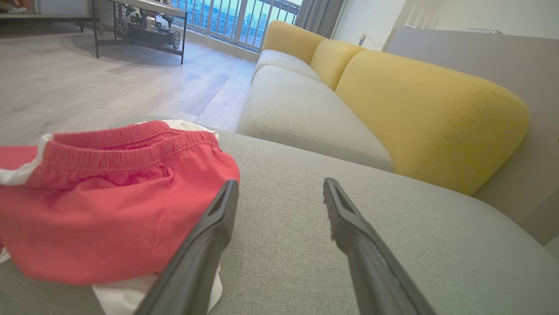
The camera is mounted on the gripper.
From the camera, how far is the surface at x=308, y=255 (cm)? A rough figure will do.
26 cm
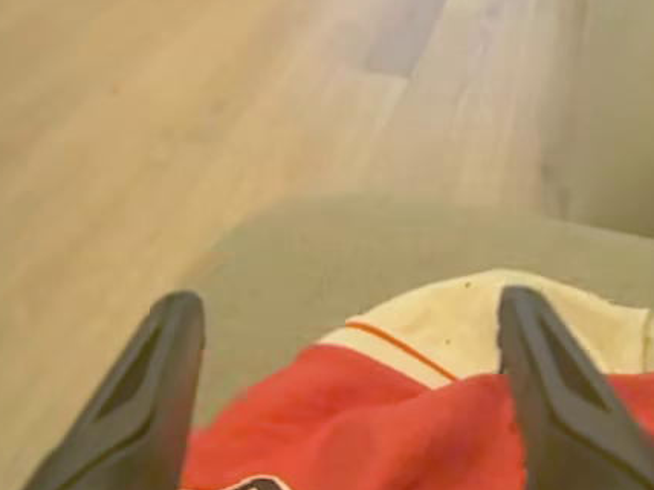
From the camera, how far is the surface at x=330, y=128 (cm)? A rough figure will do.
116 cm
